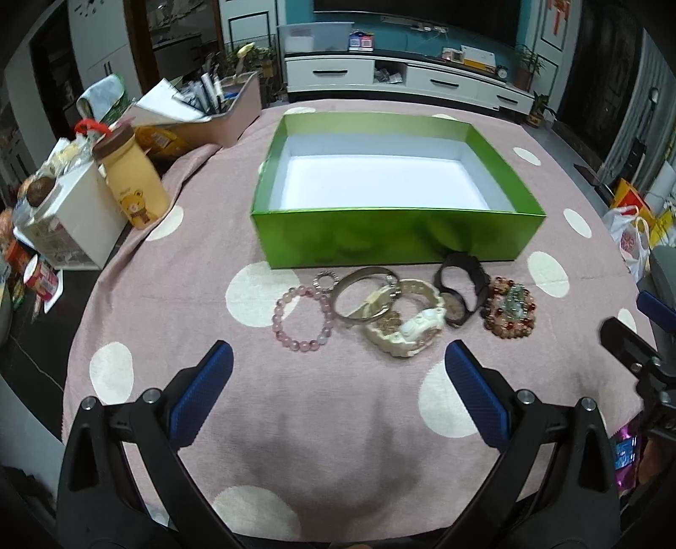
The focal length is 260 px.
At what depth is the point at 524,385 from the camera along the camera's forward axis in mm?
173

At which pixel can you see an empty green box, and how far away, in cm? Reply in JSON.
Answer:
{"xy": [393, 241], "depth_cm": 21.9}

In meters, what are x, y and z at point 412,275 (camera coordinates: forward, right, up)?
(0.243, 0.071, -0.007)

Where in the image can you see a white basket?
[68,220]

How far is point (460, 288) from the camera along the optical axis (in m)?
0.234

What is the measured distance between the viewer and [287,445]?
0.513 ft

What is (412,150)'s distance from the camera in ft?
1.158

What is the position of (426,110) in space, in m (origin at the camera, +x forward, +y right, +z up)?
(0.500, 0.206, 0.368)

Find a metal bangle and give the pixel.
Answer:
(366,296)

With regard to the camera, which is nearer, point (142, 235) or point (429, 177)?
point (142, 235)

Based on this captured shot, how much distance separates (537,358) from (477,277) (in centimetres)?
10.6

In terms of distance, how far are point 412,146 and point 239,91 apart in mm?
350

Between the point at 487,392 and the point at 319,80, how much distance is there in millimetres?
1936

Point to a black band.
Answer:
(461, 292)

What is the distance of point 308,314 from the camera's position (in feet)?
0.725

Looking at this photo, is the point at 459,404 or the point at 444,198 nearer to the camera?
the point at 459,404

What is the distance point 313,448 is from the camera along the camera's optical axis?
15.6 cm

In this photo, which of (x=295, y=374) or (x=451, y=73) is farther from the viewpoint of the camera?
(x=451, y=73)

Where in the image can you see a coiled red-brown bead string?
[509,308]

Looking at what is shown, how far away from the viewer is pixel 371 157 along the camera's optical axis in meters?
0.358

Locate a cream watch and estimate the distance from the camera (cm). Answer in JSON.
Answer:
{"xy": [412, 327], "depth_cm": 17.2}

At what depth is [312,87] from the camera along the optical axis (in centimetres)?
150.0

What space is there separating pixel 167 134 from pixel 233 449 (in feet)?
1.439
